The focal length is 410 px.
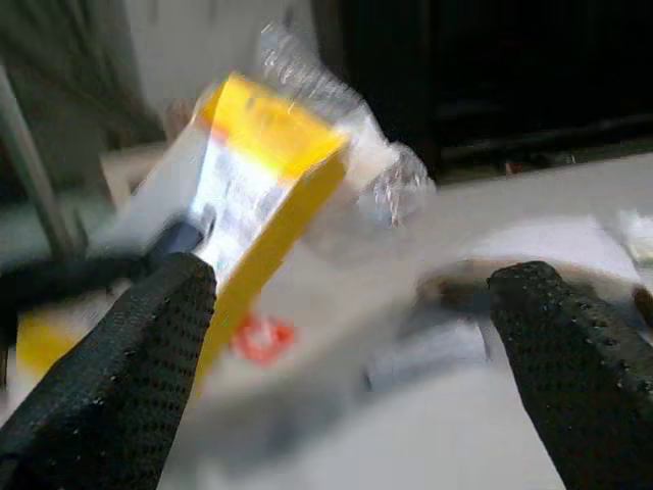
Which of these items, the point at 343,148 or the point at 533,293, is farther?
the point at 343,148

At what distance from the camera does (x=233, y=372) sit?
1.269 feet

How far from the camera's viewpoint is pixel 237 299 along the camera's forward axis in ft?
0.759

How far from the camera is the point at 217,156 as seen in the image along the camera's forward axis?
0.266 m

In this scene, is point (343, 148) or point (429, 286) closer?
point (343, 148)

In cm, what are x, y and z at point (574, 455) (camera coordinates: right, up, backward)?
(4.2, -3.6, -6.9)

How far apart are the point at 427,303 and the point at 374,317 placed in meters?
0.058

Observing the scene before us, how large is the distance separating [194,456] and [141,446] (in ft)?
0.884

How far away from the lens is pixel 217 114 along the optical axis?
0.894ft

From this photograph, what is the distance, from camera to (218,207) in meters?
0.256

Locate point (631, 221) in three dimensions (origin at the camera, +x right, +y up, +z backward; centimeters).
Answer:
(32.9, 2.2, -43.9)

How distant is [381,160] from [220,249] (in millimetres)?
118

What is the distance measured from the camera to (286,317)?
0.465 meters

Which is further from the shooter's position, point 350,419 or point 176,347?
point 350,419

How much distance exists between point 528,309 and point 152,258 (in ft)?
0.762

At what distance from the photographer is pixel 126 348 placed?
6.2 cm

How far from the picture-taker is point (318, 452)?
278mm

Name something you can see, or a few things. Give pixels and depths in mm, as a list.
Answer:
- package [259,174]: 246 mm
